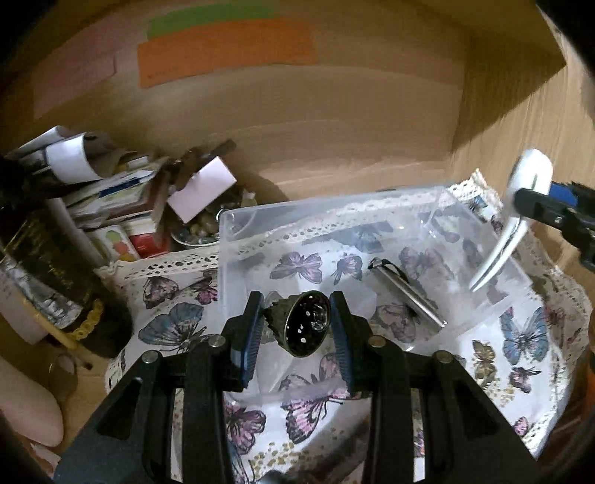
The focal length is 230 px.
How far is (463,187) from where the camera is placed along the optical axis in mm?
340

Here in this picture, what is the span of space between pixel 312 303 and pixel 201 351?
2.12 inches

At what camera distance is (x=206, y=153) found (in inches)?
8.48

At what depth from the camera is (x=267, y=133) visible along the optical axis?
10.57 inches

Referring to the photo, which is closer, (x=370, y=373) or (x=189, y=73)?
(x=370, y=373)

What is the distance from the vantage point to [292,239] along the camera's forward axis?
0.898ft

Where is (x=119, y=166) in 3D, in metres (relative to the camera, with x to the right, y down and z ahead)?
(-0.185, -0.077, 0.175)

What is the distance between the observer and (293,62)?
0.21m

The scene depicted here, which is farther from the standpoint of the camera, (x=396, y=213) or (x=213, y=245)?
(x=396, y=213)

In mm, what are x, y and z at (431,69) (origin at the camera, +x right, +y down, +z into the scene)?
(224, -285, 248)

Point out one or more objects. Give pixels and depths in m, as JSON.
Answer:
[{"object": "small dark perforated cone", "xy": [303, 323], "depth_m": 0.099}]

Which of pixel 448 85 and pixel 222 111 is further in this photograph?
pixel 448 85

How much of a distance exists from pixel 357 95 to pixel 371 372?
1.053 feet

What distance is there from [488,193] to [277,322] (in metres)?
0.43

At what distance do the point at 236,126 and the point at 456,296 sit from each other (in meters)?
0.33

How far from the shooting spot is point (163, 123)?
8.29 inches

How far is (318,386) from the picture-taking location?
154 millimetres

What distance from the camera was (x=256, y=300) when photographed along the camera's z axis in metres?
0.10
